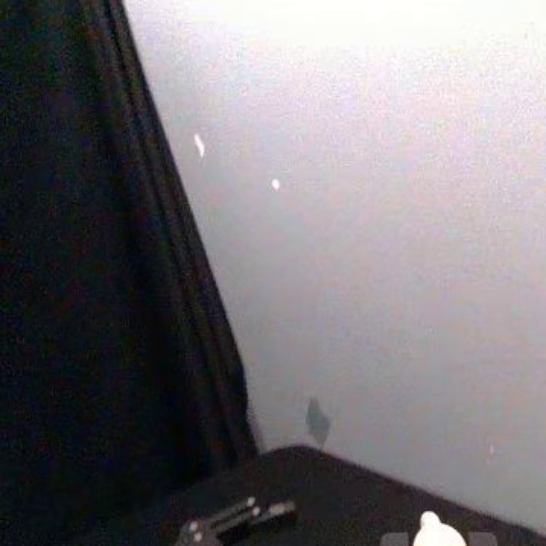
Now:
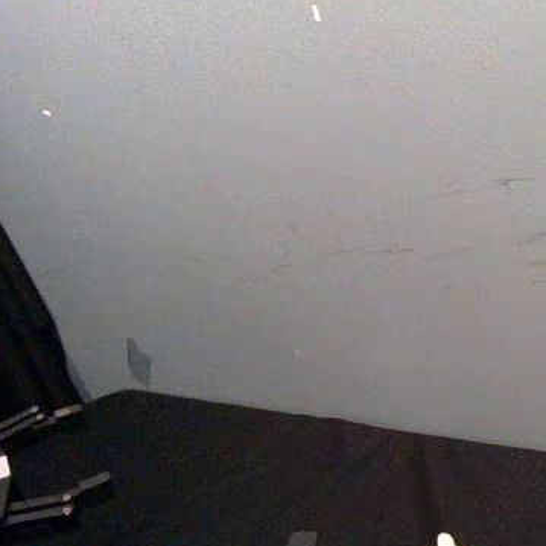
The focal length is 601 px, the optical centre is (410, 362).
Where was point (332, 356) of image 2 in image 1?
[534, 463]
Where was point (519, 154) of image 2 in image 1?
out of view
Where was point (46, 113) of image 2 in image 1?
[275, 186]
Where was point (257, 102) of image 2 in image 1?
[499, 201]
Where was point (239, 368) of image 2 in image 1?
[424, 452]
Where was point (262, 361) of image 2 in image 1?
[451, 450]
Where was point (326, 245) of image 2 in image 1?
out of view
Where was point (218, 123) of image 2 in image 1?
[450, 216]
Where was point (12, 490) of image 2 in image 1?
out of view
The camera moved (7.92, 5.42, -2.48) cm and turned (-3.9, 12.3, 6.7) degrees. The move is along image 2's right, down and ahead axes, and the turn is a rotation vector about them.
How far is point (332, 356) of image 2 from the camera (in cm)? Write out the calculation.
Match in image 1: (534, 463)
Lens distortion: small
Without the rotation = (534, 463) rotated by (3.9, -12.3, -6.7) degrees = (411, 412)
Shift in x = 411 - 332 = 79 px
Pixels from centre = 411 - 410 = 1 px
Depth = (focal length · move right - pixels from centre · move ahead) / shift = (601 · 7.92 - 1 · (-2.48)) / 79 = (4759.92 - (-2.48)) / 79 = 4762.4 / 79 = 60.3 cm
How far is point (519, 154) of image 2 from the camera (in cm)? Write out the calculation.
Match in image 1: out of view, so can't triangulate
Depth by eye ≈ 39.7 cm
